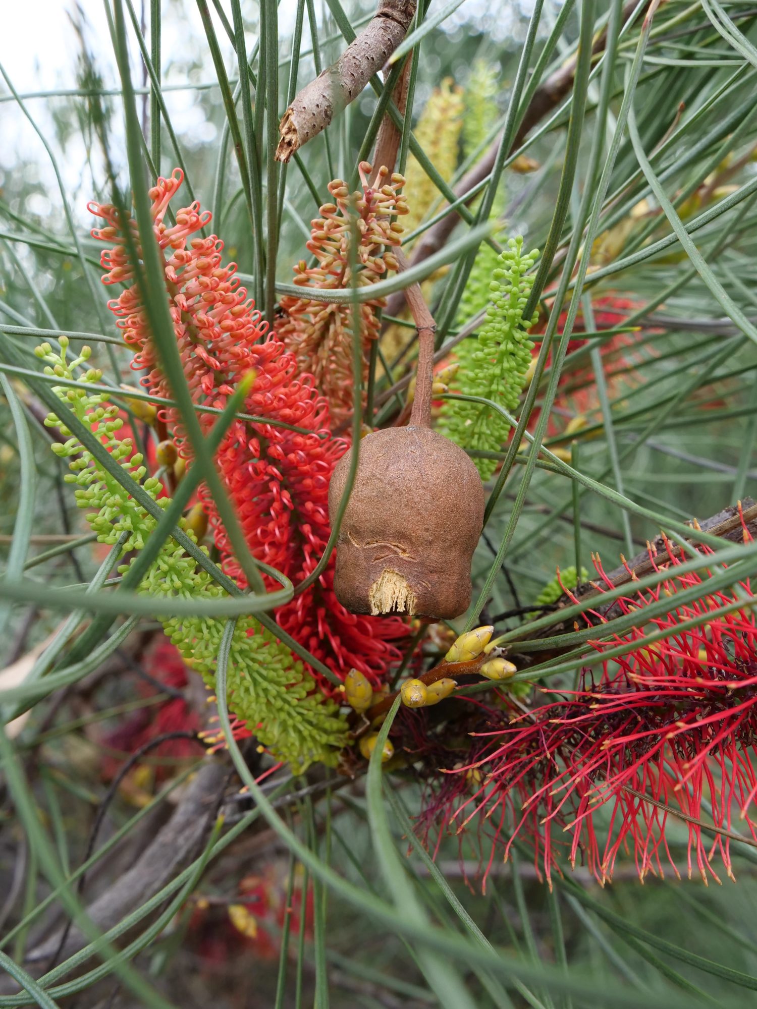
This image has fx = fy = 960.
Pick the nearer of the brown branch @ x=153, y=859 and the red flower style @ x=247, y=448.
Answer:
The red flower style.
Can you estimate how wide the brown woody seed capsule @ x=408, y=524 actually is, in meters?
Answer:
Roughly 0.032 m.
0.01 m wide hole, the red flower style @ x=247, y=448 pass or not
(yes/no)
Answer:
No.
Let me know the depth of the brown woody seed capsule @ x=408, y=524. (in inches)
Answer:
Roughly 6.4 in.
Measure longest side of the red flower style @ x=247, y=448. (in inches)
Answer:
Roughly 4.1 in.
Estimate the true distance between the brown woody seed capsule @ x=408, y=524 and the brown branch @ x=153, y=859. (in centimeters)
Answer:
Roughly 19.1 cm.
